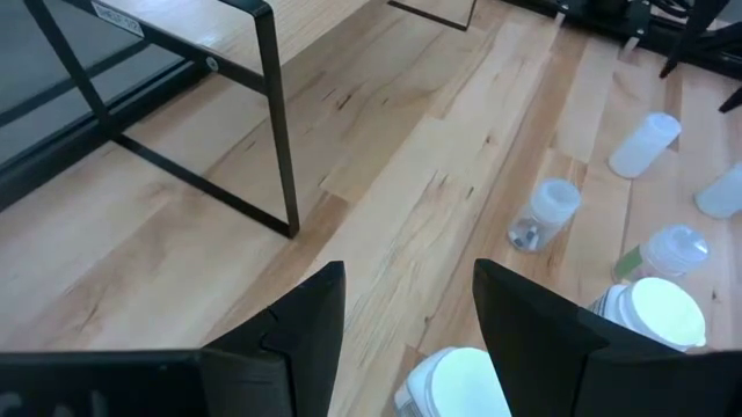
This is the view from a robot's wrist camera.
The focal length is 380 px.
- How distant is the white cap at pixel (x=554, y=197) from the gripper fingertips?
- Roughly 21.0 cm.
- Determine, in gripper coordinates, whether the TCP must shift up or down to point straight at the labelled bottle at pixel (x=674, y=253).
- Down.
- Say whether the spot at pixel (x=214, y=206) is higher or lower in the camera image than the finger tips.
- Higher.
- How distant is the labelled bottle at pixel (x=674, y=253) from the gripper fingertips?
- Roughly 25.1 cm.
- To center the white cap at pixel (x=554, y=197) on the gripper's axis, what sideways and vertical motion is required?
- 12.3 cm right / 2.9 cm down.
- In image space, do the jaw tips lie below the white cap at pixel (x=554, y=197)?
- Yes.
